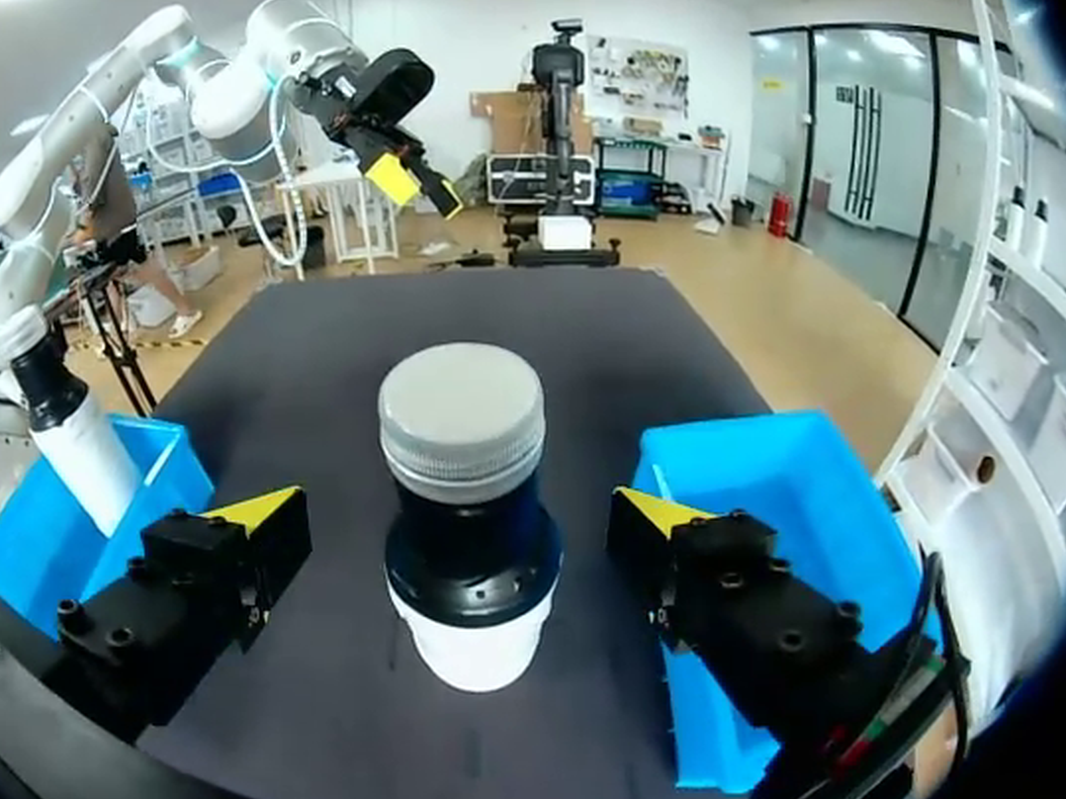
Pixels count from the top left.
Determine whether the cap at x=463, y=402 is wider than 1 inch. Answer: Yes.
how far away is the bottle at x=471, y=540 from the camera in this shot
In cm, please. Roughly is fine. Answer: It's about 10 centimetres away.
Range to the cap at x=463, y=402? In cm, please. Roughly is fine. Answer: The depth is 9 centimetres.
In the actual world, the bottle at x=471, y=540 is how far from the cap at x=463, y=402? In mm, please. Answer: 40 millimetres or so.
